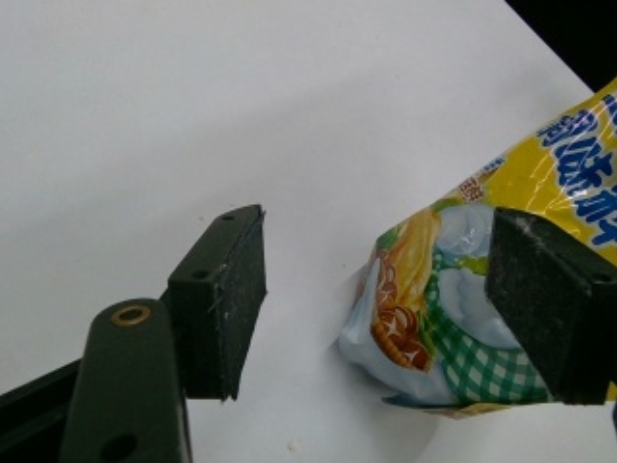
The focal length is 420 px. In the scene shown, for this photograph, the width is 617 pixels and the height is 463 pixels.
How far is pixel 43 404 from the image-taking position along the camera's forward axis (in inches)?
2.59

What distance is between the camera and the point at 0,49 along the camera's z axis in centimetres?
21.0

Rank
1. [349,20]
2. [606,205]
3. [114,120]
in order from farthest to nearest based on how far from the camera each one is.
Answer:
[349,20]
[114,120]
[606,205]

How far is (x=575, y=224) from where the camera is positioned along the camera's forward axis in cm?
14.3

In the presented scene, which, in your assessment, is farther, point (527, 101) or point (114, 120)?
point (527, 101)

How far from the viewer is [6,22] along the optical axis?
219 millimetres

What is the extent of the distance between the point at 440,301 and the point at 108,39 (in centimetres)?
22.5

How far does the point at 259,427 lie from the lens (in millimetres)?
173

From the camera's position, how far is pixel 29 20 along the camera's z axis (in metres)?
0.224

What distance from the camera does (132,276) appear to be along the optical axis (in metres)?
0.182

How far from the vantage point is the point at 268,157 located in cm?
24.4

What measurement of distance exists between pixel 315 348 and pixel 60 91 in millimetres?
176

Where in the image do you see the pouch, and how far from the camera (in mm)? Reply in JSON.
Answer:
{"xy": [546, 190], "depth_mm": 152}

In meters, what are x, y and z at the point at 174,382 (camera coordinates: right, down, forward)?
(-0.018, 0.020, 0.057)

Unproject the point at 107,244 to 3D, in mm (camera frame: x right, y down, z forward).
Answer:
(-86, 5, 184)

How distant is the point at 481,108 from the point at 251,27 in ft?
0.701

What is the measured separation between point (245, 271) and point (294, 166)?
0.165 meters

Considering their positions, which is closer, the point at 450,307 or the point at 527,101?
the point at 450,307
